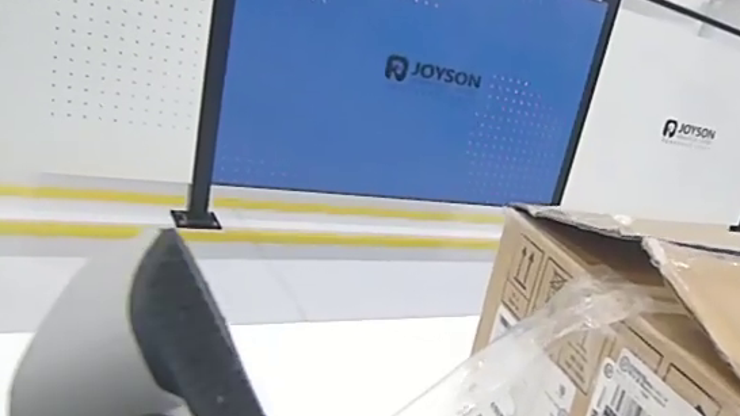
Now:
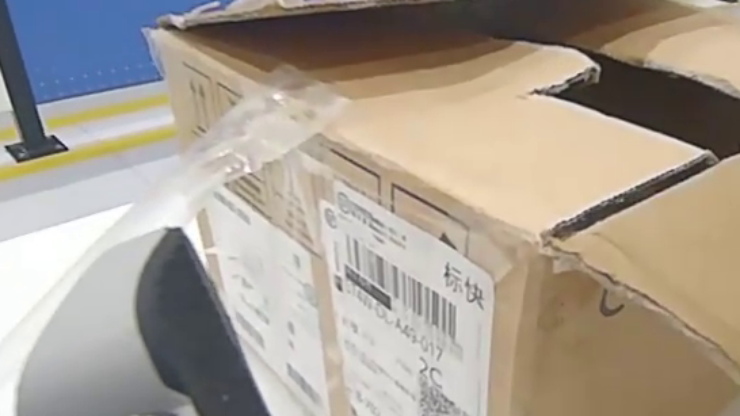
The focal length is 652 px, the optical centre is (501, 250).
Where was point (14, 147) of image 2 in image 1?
[178, 213]
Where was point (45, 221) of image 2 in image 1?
hidden
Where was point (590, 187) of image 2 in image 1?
out of view
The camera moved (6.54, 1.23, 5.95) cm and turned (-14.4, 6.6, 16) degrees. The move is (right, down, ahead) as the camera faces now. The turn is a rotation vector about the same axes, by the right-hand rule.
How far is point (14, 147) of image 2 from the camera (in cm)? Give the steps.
Same point in image 1: (178, 213)
Lens distortion: too large to triangulate
Depth by eye ≈ 185.0 cm
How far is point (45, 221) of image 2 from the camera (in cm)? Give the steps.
Same point in image 1: hidden, so can't triangulate
Depth by eye ≈ 157.8 cm
